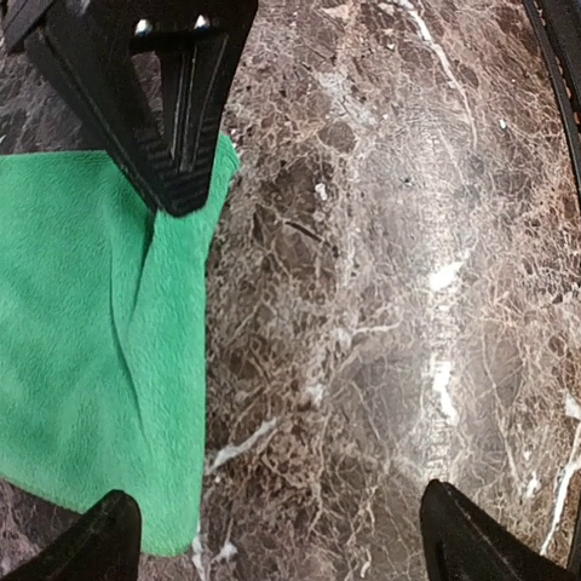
From the fingertips, the distance to the plain bright green terry-cloth towel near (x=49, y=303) comes to 5.0 inches.
